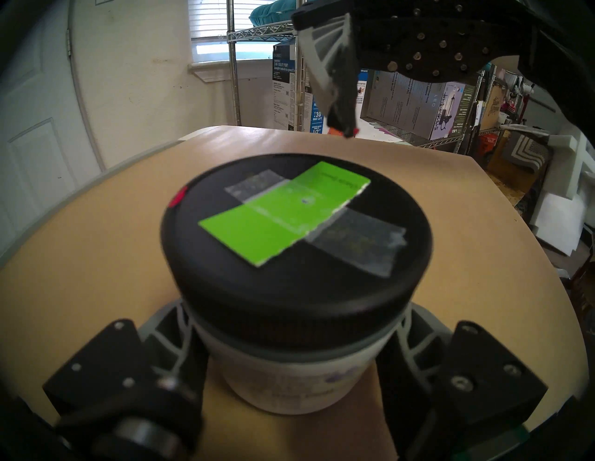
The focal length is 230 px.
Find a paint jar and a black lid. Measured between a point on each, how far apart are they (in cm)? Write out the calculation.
Paint jar: at (292, 328), depth ≈ 4.6 cm
Black lid: at (306, 300), depth ≈ 4.5 cm
Gap in the image plane ≈ 0.7 cm
Depth gap = 4.6 - 4.5 = 0.1 cm
Distance = √(gap in the image plane² + depth gap²) = √(0.7² + 0.1²) = 0.7 cm
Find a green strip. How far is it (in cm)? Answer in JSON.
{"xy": [269, 223], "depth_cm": 6.3}
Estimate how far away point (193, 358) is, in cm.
7.2
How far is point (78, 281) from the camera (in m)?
0.125
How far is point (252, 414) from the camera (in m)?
0.084
